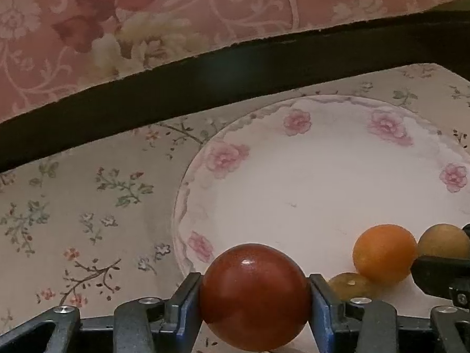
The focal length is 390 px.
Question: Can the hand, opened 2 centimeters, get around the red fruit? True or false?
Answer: false

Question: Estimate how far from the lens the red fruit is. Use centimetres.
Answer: Around 12.3 centimeters.

